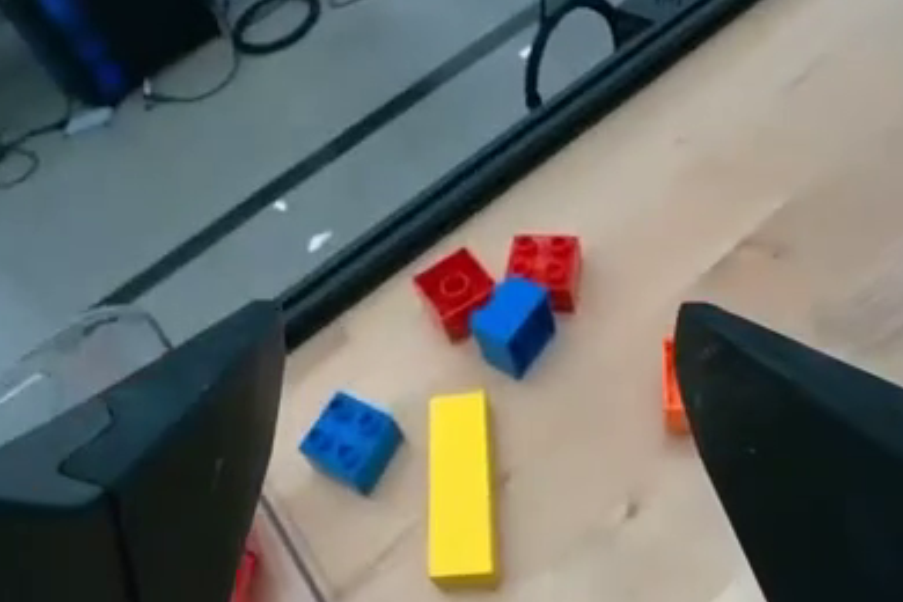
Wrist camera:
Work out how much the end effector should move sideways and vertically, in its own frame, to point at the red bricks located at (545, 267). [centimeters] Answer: right 5.2 centimetres, down 8.5 centimetres
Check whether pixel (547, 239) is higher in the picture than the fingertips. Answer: yes
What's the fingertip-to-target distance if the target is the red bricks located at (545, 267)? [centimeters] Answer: 24.3 centimetres
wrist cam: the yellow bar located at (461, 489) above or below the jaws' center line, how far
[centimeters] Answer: down 14.9 centimetres
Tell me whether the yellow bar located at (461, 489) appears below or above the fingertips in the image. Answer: below
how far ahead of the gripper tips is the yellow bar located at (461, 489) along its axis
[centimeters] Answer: 14.6 centimetres
